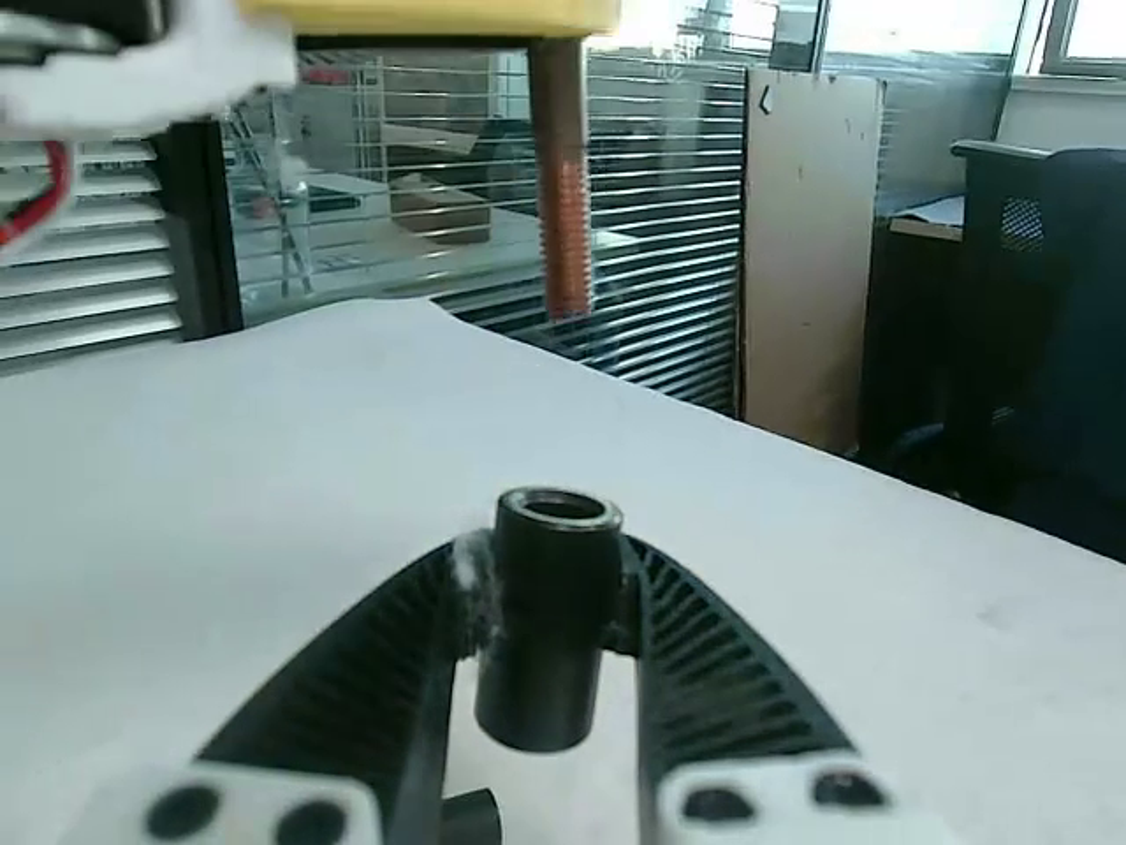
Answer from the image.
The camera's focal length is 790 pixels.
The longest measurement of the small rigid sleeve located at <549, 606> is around 0.043m.
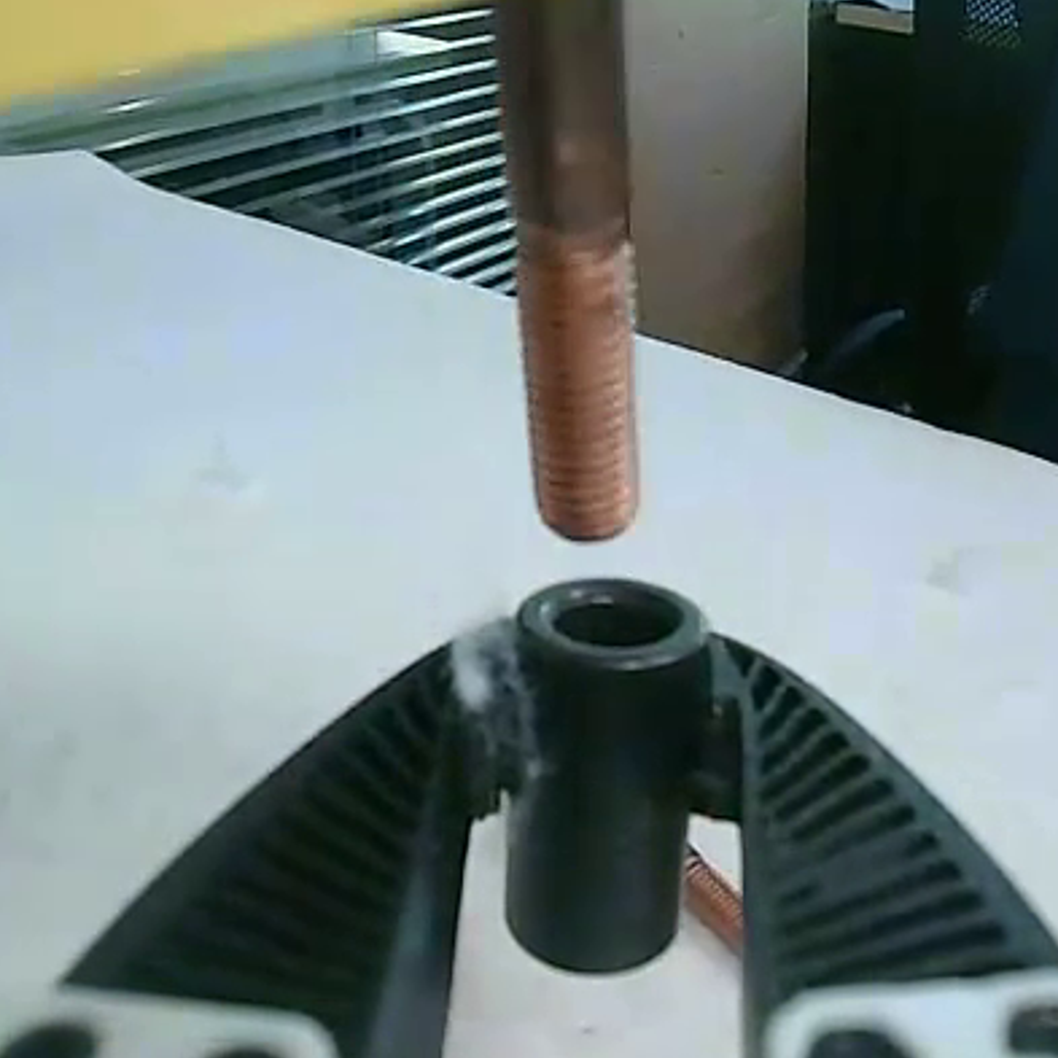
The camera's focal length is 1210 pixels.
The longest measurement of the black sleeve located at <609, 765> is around 0.040m.
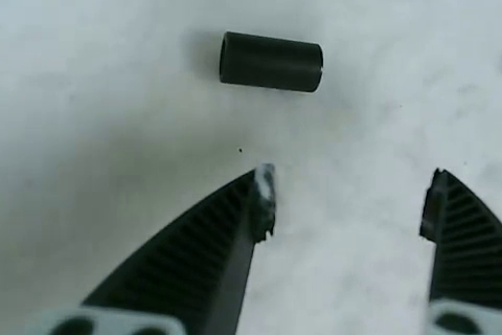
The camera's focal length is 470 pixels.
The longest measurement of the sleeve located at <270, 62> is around 0.037m.
